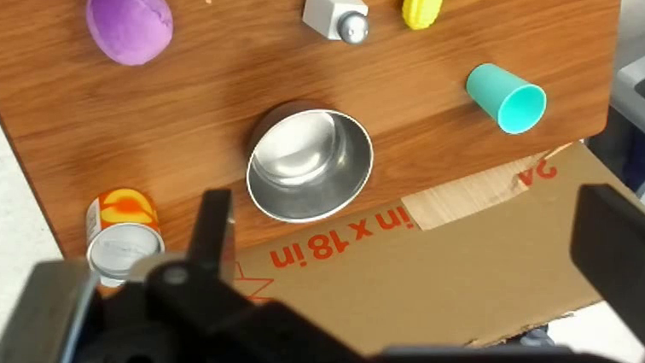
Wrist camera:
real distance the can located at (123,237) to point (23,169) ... 10.3 centimeters
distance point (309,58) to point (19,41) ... 23.6 centimeters
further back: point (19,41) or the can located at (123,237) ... The can located at (123,237)
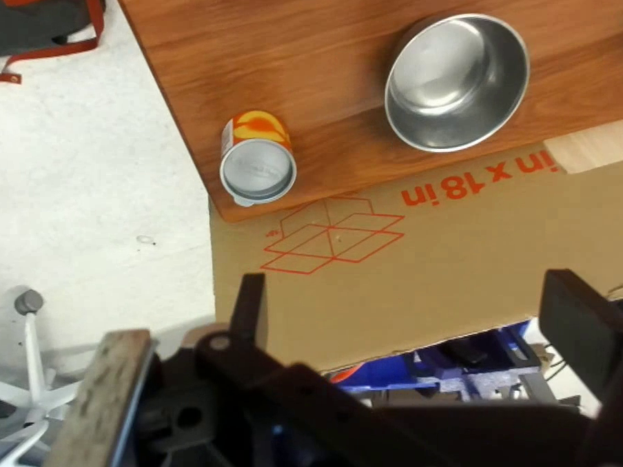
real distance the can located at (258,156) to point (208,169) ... 8.4 centimeters
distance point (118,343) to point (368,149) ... 41.2 centimeters
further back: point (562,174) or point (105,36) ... Point (105,36)
